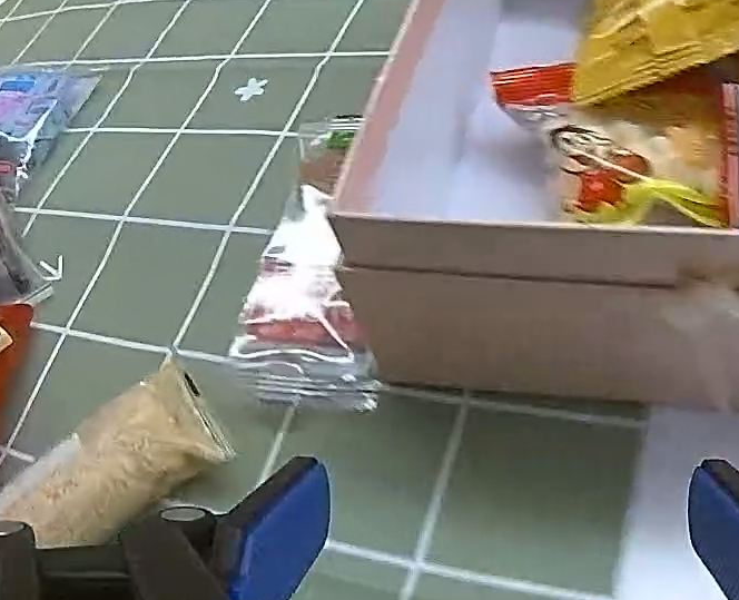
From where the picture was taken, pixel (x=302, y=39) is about 0.349 metres away.
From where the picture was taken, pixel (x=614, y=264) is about 0.168 metres away.
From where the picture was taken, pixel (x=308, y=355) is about 0.246 metres away.
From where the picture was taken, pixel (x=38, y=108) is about 0.352 metres away.
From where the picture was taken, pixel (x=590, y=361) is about 0.197 metres away.
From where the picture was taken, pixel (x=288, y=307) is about 0.250 metres away.
